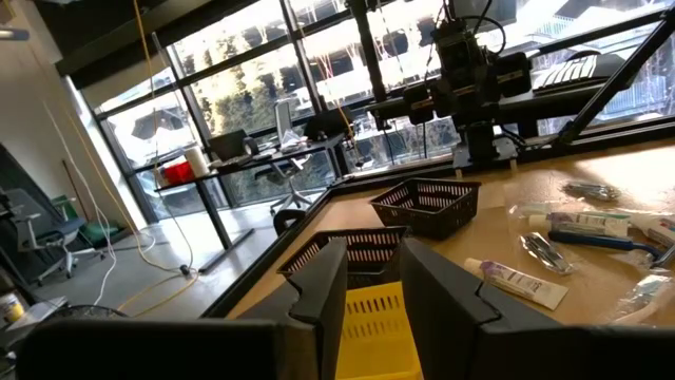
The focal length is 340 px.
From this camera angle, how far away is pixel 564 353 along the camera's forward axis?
0.126 ft

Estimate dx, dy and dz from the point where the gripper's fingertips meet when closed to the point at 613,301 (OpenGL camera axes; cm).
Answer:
(23.5, -7.8, -19.5)

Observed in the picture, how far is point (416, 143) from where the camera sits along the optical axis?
2924 millimetres

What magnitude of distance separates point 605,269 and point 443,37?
402 mm

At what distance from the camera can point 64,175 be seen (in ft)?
12.13

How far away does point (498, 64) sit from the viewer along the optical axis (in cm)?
52.0

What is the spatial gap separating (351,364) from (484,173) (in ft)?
1.67

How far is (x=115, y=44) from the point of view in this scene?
3370mm

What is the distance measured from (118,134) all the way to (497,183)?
14.640 ft

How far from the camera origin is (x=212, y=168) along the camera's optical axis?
2.44m

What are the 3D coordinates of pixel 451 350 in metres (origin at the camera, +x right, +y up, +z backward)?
(0.022, -0.031, -0.068)

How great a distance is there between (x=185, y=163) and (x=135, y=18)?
1856 millimetres

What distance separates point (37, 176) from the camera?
11.411 ft

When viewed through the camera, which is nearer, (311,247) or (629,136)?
(311,247)

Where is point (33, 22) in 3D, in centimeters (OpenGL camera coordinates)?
(-317.2, 175.8, -349.6)

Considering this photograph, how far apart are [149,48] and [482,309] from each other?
4.17m

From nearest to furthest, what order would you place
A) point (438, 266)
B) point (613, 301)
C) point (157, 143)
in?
1. point (438, 266)
2. point (613, 301)
3. point (157, 143)

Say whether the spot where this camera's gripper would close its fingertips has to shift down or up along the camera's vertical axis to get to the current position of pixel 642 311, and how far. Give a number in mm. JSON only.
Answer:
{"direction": "down", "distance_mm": 81}

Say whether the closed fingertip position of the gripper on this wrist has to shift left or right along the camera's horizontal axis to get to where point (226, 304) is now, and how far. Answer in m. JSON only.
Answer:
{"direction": "left", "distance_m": 0.175}

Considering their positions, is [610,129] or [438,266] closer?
[438,266]

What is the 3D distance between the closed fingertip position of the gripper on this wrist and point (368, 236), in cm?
38.1

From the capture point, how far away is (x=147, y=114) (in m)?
3.76

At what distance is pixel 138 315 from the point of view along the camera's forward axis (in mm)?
2367

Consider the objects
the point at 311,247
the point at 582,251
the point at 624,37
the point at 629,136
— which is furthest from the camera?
the point at 624,37

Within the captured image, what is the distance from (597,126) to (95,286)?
389.6cm

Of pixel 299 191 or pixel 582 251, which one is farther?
pixel 299 191

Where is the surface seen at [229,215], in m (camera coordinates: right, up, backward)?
(-1.260, -0.256, -3.864)
